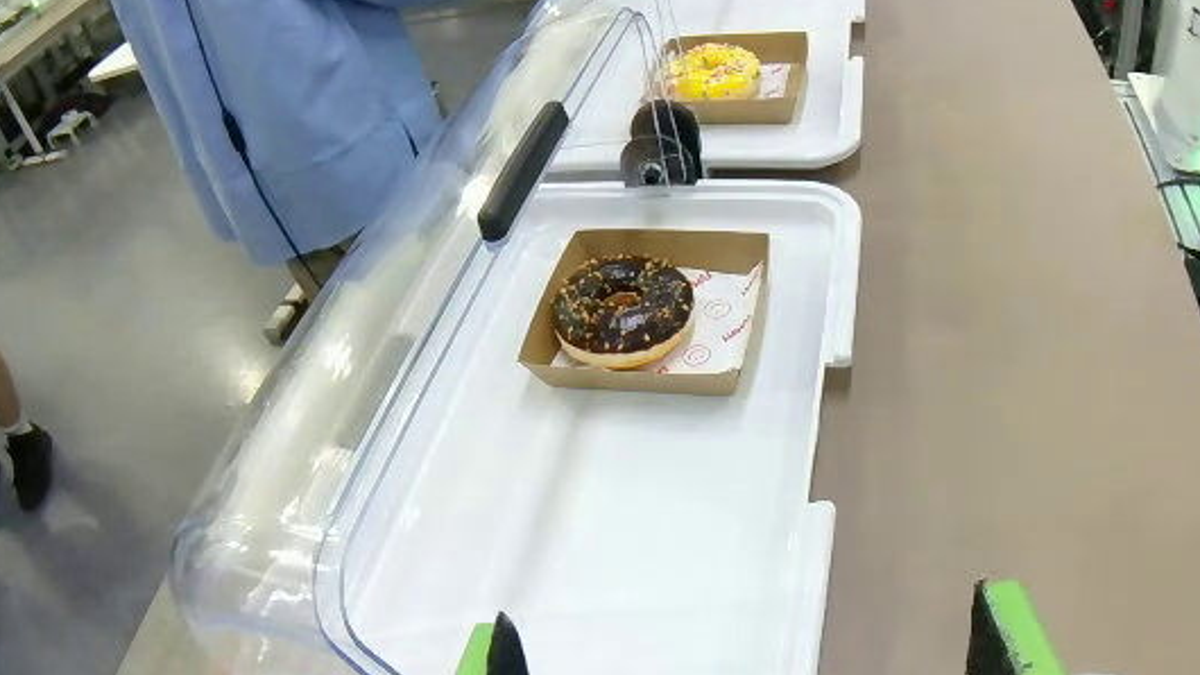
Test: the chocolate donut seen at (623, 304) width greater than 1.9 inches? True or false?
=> true
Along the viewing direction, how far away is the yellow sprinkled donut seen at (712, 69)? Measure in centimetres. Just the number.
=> 72.8
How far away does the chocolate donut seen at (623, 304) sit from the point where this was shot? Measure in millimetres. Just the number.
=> 528
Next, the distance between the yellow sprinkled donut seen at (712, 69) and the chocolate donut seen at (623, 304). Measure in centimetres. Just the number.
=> 32.0
